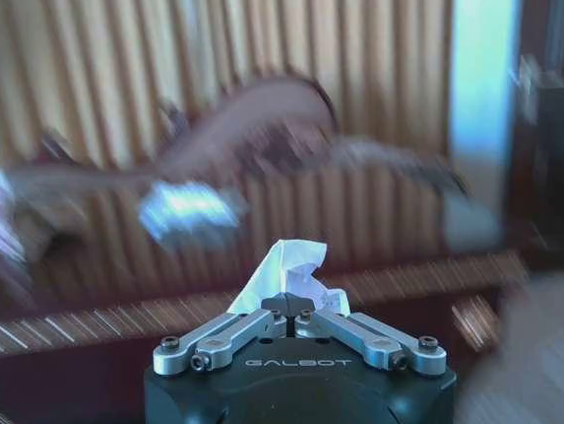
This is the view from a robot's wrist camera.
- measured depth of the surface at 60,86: 220 centimetres
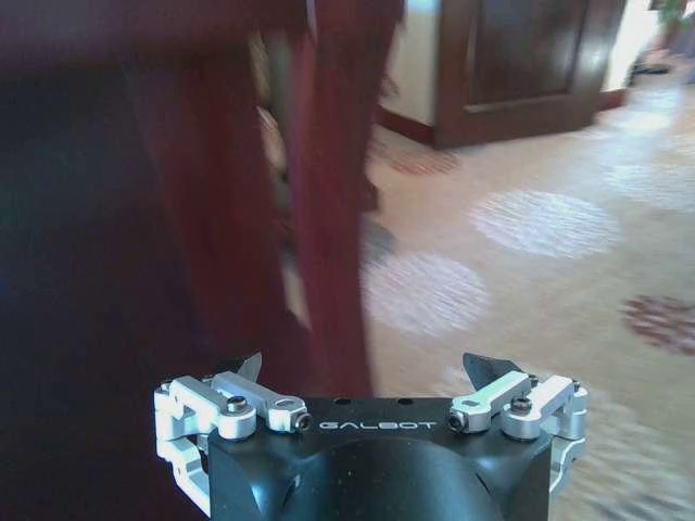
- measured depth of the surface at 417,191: 158 centimetres
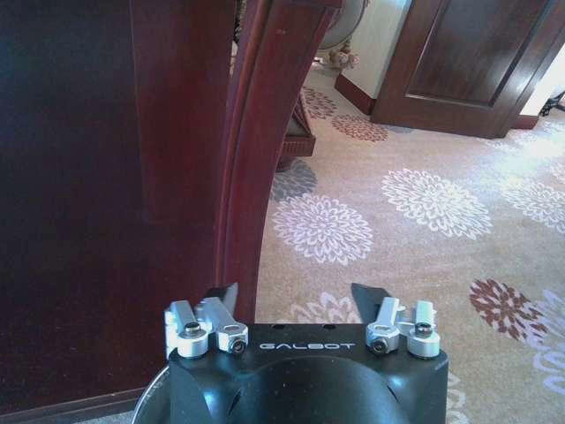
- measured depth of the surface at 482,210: 137 centimetres
